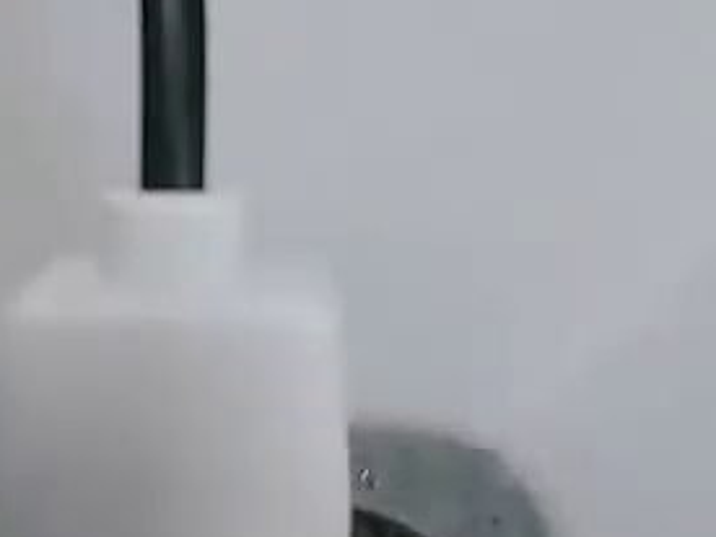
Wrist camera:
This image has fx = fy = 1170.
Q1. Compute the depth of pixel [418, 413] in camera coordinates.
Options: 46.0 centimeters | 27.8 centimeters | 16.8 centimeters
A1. 46.0 centimeters

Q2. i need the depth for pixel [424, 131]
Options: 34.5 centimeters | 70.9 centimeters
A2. 34.5 centimeters

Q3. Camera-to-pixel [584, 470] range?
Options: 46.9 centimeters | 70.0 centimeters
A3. 46.9 centimeters

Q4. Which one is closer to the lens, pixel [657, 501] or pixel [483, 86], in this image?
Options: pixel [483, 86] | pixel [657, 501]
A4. pixel [483, 86]

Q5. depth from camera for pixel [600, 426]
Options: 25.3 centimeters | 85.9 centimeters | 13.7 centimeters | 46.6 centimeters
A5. 46.6 centimeters

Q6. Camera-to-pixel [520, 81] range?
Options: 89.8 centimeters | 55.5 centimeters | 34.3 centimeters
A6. 34.3 centimeters

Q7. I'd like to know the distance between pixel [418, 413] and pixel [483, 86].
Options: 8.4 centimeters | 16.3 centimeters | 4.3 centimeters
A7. 16.3 centimeters

